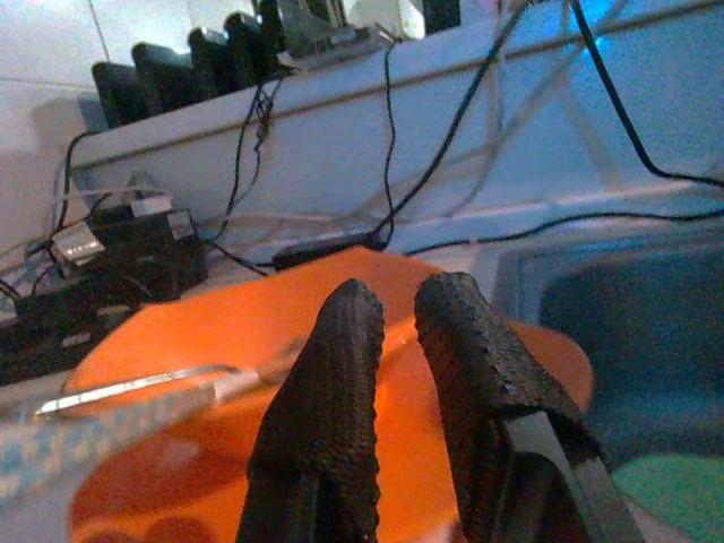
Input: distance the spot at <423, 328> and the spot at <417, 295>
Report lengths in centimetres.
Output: approx 0.9 centimetres
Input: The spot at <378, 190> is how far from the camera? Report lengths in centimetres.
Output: The camera is 55.9 centimetres from the spot at <378, 190>.
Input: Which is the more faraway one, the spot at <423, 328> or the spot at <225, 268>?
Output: The spot at <225, 268> is further.
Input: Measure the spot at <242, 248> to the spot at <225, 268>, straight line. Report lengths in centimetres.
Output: About 3.8 centimetres, straight-line.
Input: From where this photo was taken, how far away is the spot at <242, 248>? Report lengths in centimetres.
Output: It's roughly 65.5 centimetres from the lens.
